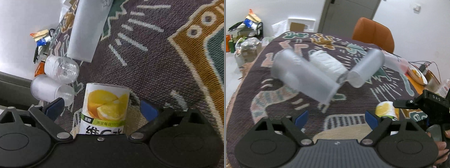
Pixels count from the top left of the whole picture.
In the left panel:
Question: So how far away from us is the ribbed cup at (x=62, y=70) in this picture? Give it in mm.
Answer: ~272 millimeters.

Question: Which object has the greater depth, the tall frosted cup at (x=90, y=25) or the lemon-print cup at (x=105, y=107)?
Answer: The tall frosted cup.

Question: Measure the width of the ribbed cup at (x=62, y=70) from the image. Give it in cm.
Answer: ~5.9 centimeters.

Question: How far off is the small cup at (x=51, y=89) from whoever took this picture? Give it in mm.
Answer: ~281 millimeters.

